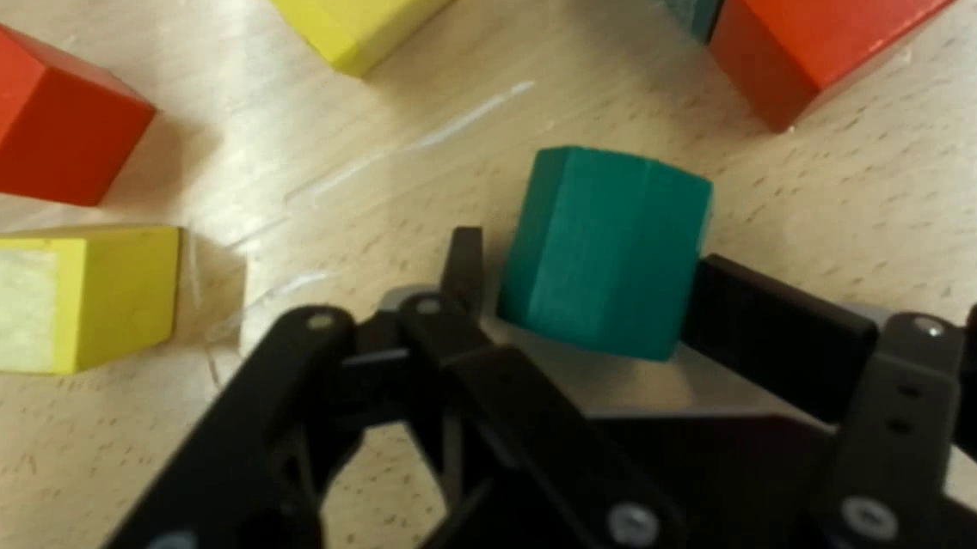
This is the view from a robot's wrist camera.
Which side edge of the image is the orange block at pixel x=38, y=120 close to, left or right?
left
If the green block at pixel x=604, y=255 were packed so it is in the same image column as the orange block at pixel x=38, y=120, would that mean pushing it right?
no
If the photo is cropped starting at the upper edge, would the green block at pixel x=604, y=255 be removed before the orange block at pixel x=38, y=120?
no
